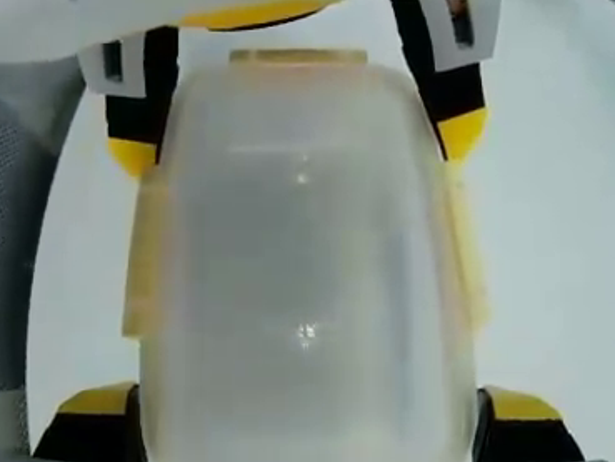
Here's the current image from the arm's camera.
**Question:** Depth-wise, which is further back, the point at [557, 140] or the point at [554, 337]?
**Answer:** the point at [557, 140]

**Question:** Could you estimate how far the point at [492, 414] is from the camera?
**Answer:** 3.1 inches

**Question:** Which is closer to where the photo was taken from, the point at [119, 291] or the point at [537, 59]?
**Answer:** the point at [119, 291]

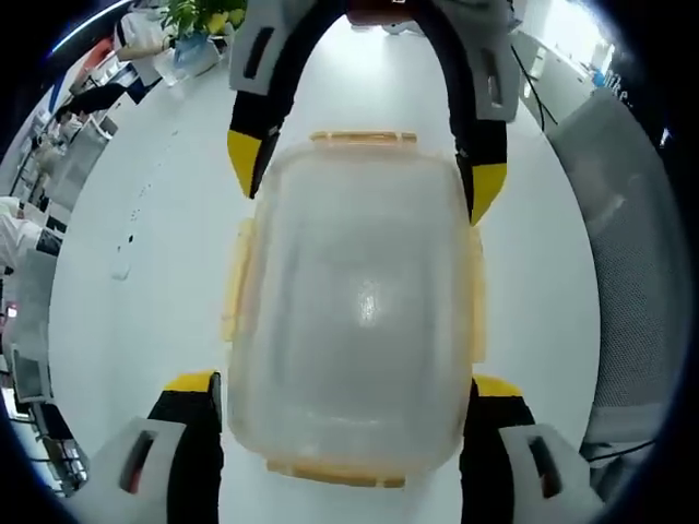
**Question:** Depth-wise, which is further back, the point at [308, 122] or the point at [524, 200]?
**Answer:** the point at [308, 122]

**Question:** Could you estimate how far the point at [497, 252] is from the camera?
**Answer:** 6.5 inches

**Question:** Which is closer to where the photo was taken from, the point at [318, 93] or the point at [512, 155]?
**Answer:** the point at [512, 155]

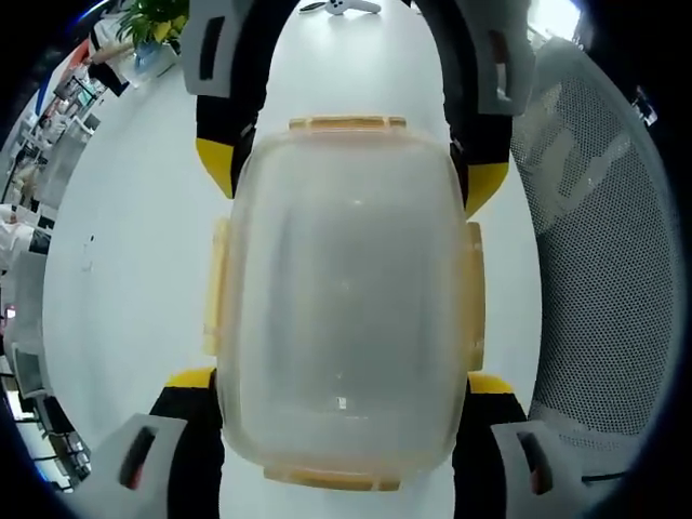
**Question:** Depth-wise, which is further back, the point at [420, 101] or the point at [209, 400]?
**Answer:** the point at [420, 101]

**Question:** Could you estimate how far the point at [437, 129] is from the camera?
**Answer:** 7.2 inches

**Question:** Which is closer to where the photo was taken from, the point at [159, 194] or the point at [170, 391]?
**Answer:** the point at [170, 391]

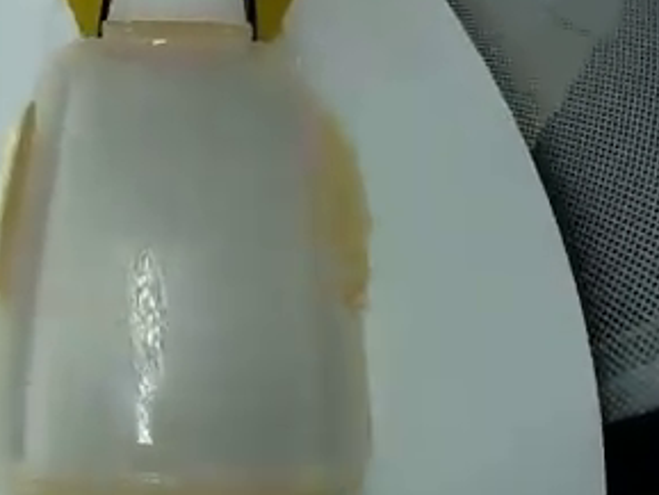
**Question:** Depth-wise, which is further back, the point at [194, 101] or the point at [448, 96]?
**Answer:** the point at [448, 96]

**Question:** Could you estimate how far the point at [270, 126] is from the camera?
**Answer:** 7.0 inches

**Question:** Which is closer to where the photo was taken from, the point at [359, 53] or the point at [573, 133]?
**Answer:** the point at [359, 53]

